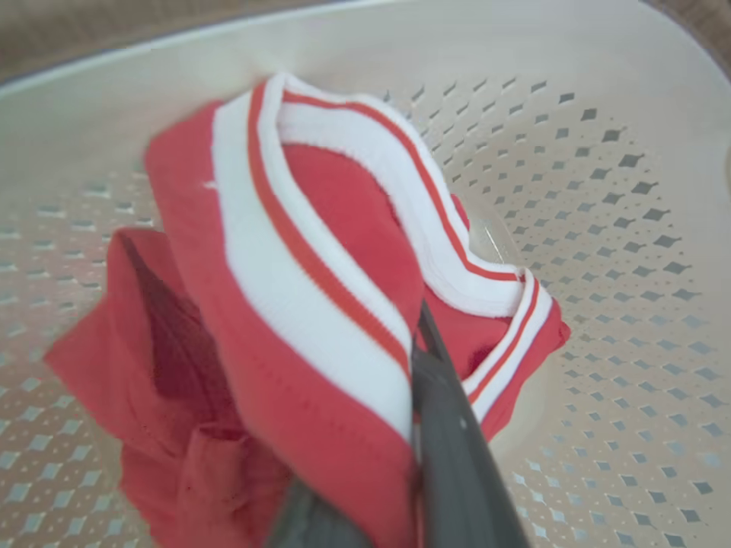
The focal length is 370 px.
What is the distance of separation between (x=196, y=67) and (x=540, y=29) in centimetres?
11.4

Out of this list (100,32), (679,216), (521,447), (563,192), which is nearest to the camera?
(100,32)

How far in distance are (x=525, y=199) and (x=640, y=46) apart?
90 millimetres

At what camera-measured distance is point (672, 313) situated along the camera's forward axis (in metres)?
0.165

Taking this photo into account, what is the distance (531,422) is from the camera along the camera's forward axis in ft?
0.719

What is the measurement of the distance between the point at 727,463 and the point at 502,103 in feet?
0.627

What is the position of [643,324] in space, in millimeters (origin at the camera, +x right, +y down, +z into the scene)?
(144, 26, 177)

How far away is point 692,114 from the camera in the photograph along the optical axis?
0.135 m

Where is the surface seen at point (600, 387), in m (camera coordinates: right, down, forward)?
(0.134, 0.065, 0.197)

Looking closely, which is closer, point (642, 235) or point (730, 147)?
point (730, 147)

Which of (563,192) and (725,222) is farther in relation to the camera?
(563,192)

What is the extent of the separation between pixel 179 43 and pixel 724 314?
0.738 feet

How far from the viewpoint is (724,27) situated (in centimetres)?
11.4

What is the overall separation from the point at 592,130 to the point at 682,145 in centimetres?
3.6

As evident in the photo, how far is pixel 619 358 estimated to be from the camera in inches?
7.44

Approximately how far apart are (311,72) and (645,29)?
0.389ft

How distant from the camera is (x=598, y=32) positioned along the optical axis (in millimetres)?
127

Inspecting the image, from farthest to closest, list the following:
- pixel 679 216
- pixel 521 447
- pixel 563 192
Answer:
pixel 521 447, pixel 563 192, pixel 679 216

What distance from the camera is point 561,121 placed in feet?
0.547

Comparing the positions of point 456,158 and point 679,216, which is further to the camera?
point 456,158

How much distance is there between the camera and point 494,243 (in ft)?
0.762

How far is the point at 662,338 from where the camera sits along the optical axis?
0.170 metres

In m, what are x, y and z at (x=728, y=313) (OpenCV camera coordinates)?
(0.160, 0.017, 0.145)
